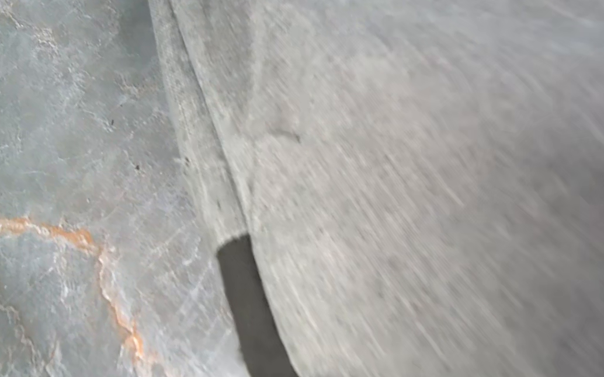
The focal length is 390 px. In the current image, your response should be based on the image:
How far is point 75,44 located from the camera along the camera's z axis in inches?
8.39

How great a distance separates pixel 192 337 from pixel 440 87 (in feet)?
0.321

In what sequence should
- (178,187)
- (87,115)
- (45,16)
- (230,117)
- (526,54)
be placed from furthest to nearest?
(45,16) → (87,115) → (178,187) → (230,117) → (526,54)

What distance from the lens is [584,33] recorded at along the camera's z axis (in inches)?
3.78

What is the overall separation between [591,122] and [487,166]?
0.88 inches

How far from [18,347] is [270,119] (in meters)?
0.124

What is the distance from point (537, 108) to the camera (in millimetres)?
91

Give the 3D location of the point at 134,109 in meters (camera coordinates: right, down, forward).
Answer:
(-0.075, -0.032, 0.177)

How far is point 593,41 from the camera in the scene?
3.72 inches

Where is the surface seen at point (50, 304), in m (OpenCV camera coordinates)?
(-0.097, 0.042, 0.142)

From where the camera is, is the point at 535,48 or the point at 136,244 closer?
the point at 535,48

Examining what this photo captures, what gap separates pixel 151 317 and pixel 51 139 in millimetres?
109

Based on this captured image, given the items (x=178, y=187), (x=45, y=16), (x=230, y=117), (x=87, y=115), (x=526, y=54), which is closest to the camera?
(x=526, y=54)

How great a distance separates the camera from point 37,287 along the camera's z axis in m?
0.148

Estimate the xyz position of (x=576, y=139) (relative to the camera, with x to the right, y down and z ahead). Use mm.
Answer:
(57, -9, 87)

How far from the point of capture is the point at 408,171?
9.2 cm

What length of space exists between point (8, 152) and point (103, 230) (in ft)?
0.273

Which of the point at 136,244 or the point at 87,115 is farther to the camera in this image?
the point at 87,115

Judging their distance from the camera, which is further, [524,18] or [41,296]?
[41,296]

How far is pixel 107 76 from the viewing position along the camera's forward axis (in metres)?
0.193

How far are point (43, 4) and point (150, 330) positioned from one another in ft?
0.710

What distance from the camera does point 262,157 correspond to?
0.117m

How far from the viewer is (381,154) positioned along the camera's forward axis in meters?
0.097
